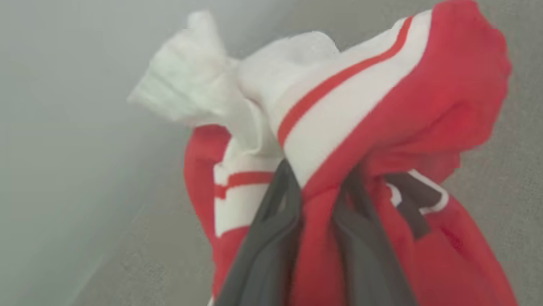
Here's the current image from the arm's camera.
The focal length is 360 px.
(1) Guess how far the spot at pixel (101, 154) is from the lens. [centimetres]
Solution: 48.9
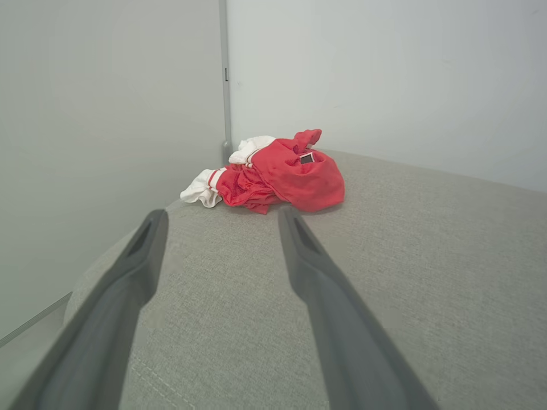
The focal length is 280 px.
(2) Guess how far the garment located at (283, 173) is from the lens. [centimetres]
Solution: 33.5
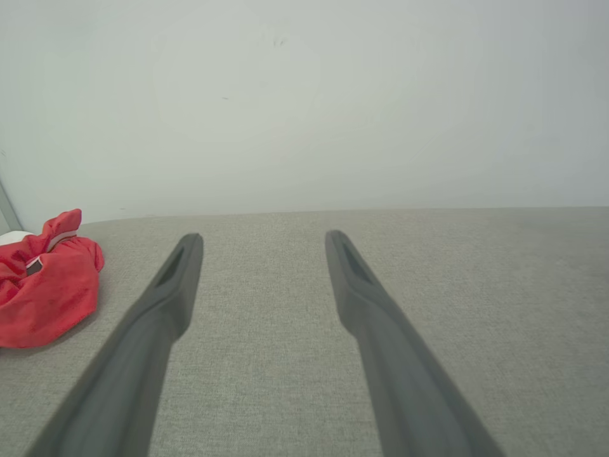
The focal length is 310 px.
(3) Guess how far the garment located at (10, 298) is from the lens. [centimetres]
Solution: 23.6
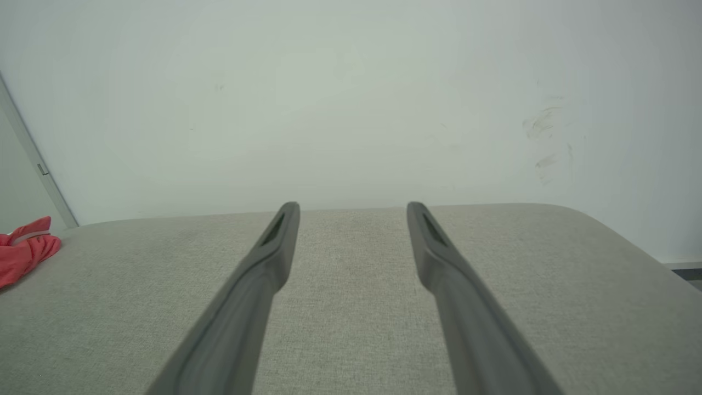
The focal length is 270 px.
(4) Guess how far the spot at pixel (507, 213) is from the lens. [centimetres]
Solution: 45.2
